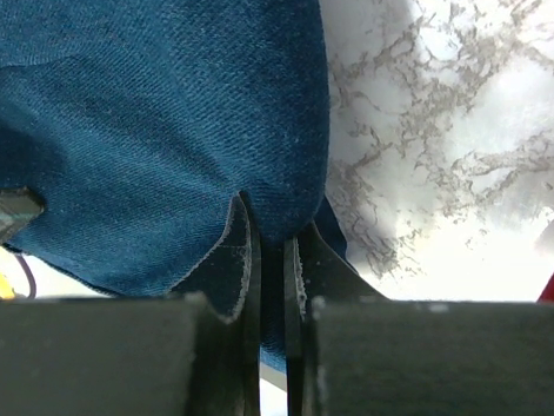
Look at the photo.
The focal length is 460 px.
Taking x to grow rightward, would the offset dx = x_object - x_centre for the jeans at pixel (x=115, y=41) be negative or positive? Format: JSON Answer: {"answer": "negative"}
If the camera pans steadily, which direction, right or left, keeps the jeans at pixel (x=115, y=41) in view the longest? Format: JSON Answer: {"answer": "left"}
